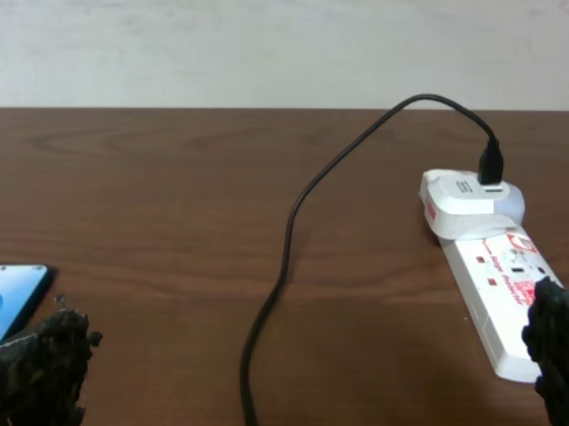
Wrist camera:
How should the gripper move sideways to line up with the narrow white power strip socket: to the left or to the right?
Right

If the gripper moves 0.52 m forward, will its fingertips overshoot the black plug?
Yes

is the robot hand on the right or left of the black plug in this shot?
Left

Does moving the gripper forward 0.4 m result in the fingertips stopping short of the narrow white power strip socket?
No

